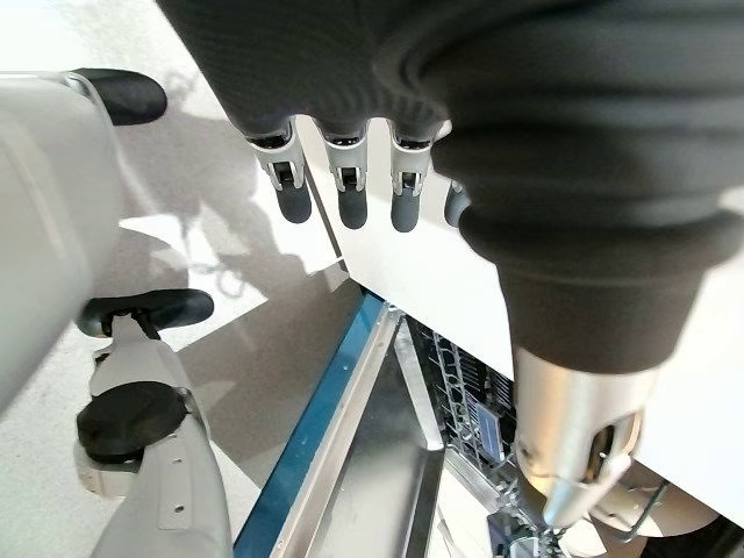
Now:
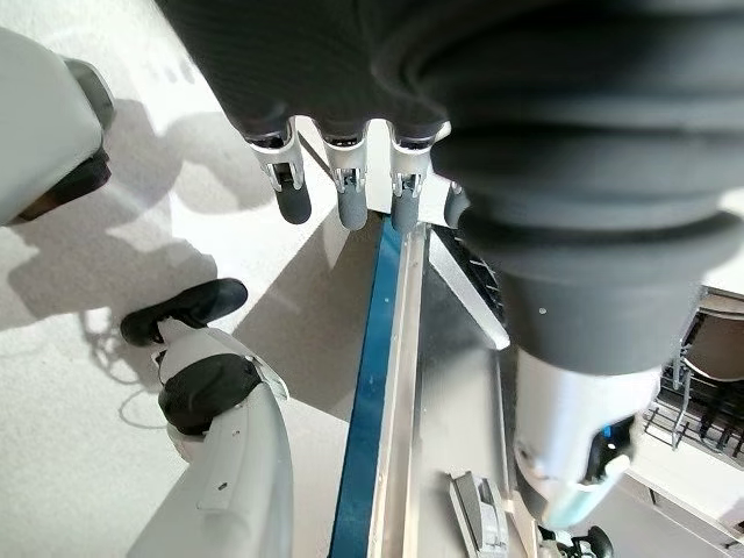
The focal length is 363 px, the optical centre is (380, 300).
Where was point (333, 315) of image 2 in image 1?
[284, 365]
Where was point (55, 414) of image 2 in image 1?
out of view
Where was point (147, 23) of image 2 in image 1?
hidden
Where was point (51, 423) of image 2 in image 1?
out of view
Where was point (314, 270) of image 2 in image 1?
[284, 316]
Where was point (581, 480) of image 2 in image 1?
on the gripper
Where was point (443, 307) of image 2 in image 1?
[392, 392]
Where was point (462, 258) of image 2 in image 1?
[422, 351]
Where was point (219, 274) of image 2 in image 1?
[192, 284]
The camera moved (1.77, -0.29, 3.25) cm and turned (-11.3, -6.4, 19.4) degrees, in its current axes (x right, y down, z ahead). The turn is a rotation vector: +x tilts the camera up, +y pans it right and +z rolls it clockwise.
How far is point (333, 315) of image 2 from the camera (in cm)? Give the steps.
In image 1: (284, 365)
Lens distortion: small
Without the rotation = (284, 365) rotated by (11.3, 6.4, -19.4) degrees = (341, 314)
Shift in x = 341 - 333 = 8 px, too small to triangulate
Depth ≈ 82.6 cm
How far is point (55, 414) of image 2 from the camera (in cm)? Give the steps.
In image 1: out of view, so can't triangulate
Depth ≈ 59.7 cm
